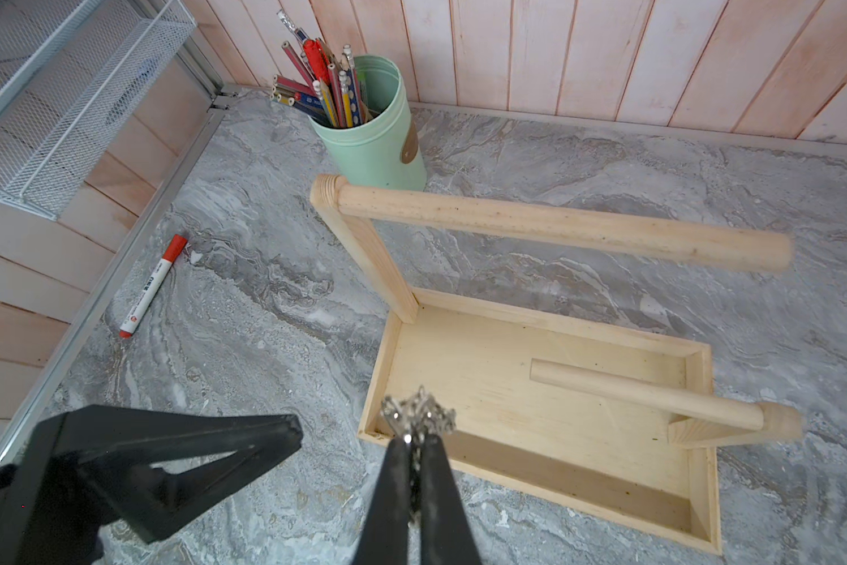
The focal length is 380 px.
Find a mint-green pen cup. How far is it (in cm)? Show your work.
Position in the image: (376, 154)
Opposite edges: (322, 140), (411, 118)
Size in pixels = √((411 - 322)² + (140 - 118)²) = 92 px
True size ≈ 9.7 cm
Depth = focal length × true size / size in pixels = 380 × 9.7 / 92 = 40.1 cm
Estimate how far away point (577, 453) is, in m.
0.360
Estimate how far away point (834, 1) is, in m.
0.342
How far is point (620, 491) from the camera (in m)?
0.341
